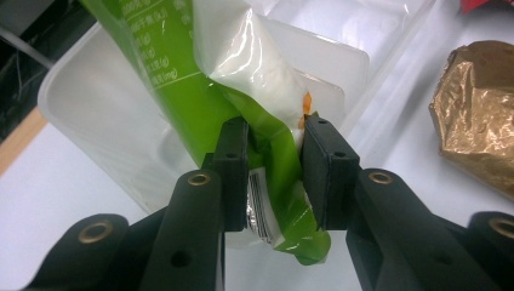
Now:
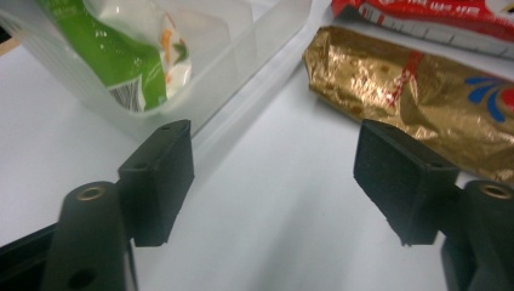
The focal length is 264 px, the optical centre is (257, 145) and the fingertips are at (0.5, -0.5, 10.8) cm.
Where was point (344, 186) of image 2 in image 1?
out of view
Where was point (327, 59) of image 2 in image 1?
[469, 111]
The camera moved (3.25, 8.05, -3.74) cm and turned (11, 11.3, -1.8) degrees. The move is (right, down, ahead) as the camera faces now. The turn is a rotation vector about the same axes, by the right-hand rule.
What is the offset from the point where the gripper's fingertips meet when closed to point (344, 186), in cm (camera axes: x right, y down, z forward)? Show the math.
Same point in image 1: out of view, so can't triangulate
Estimated depth ≈ 17.2 cm
Right of the camera = (x - centre x) * depth / focal length = (344 - 257) * 17.2 / 264 = 5.7 cm
Down from the camera = (y - centre y) * depth / focal length = (186 - 145) * 17.2 / 264 = 2.7 cm
From the fingertips = (right, down, depth) - fingertips = (5.7, 2.7, 17.2) - (0.5, -0.5, 10.8) = (5.2, 3.2, 6.4) cm
Is that point where the fingertips would close? no
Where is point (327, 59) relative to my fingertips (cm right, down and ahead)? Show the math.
Same point in image 1: (469, 111)
Lens distortion: small
Corrected for the turn = (469, 111) rotated by (-11, -11.3, 1.8) degrees = (394, 168)
Shift in y = 168 - 59 = 109 px
Pixels from centre = 168 - 145 = 23 px
Depth = (focal length * move down - pixels from centre * move ahead) / shift = (264 * 8.05 - 23 * (-3.74)) / 109 = (2125.2 - (-86.02)) / 109 = 2211.22 / 109 = 20.3 cm
Right of the camera = (x - centre x) * depth / focal length = (327 - 257) * 20.3 / 264 = 5.4 cm
Down from the camera = (y - centre y) * depth / focal length = (59 - 145) * 20.3 / 264 = -6.6 cm
From the fingertips = (right, down, depth) - fingertips = (5.4, -6.6, 20.3) - (0.5, -0.5, 10.8) = (4.9, -6.1, 9.5) cm
Is that point where the fingertips would close? no
